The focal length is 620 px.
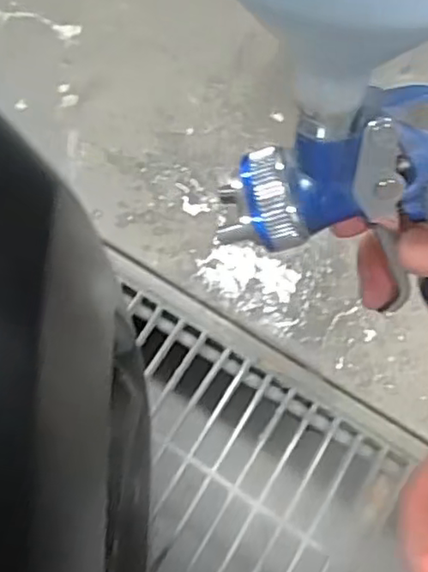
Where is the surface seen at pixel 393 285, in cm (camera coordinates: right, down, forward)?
(7.7, 0.0, 25.9)

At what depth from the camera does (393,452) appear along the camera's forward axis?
961 millimetres

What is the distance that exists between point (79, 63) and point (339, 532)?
94.0cm

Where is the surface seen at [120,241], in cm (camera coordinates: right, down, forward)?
(-15.7, -7.7, 106.5)

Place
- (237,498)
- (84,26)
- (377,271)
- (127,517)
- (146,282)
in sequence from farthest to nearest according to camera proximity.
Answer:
(84,26)
(146,282)
(237,498)
(127,517)
(377,271)

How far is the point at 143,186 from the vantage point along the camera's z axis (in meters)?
1.109

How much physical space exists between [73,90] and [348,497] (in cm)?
86.1

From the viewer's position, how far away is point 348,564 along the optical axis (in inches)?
36.72

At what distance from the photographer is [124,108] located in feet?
3.766

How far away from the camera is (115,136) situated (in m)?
1.134

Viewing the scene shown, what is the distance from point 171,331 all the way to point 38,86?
0.535m

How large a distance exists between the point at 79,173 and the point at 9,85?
0.756 feet

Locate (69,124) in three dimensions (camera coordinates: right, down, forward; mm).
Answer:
(-265, -300, 1153)

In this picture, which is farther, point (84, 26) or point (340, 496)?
point (84, 26)

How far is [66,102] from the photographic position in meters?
1.158

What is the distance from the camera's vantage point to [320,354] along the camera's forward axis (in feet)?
3.296

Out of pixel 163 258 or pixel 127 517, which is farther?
pixel 163 258

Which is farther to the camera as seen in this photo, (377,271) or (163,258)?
(163,258)

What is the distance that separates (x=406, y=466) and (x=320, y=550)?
18.2cm

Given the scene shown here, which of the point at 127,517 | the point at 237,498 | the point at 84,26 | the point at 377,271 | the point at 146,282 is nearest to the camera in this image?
the point at 377,271

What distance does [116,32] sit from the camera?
122.4 cm

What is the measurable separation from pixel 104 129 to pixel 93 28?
9.34 inches

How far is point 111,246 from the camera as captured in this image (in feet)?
3.471
